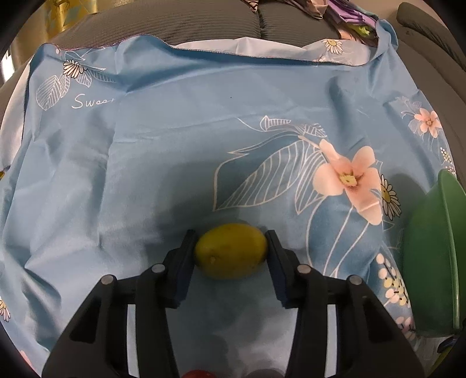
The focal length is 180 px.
[request] How broad is the yellow-green fruit at (230, 251)?
A. 4.2 cm B. 9.0 cm
[reply] A
